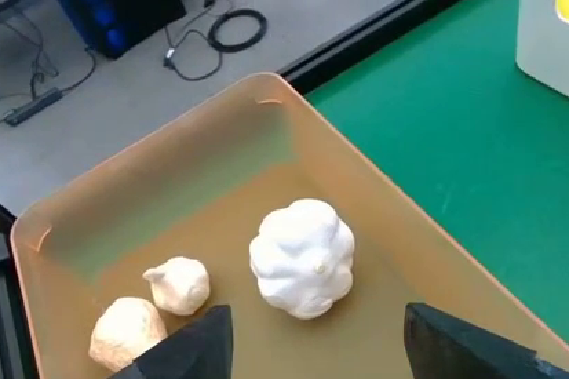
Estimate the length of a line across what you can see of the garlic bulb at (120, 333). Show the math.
Real span ≈ 4.2 cm
Opposite edges: (90, 356), (154, 308)
Span in the image = √((154 - 90)² + (356 - 308)²) = 80 px
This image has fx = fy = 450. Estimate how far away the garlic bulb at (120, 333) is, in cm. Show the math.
Depth = focal length × real span / span in the image = 450 × 4.2 / 80 = 23.6 cm
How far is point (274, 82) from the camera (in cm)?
27.3
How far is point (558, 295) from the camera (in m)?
0.227
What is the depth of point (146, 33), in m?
2.195
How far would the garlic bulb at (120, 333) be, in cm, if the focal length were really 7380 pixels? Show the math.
Depth = focal length × real span / span in the image = 7380 × 4.2 / 80 = 387.4 cm
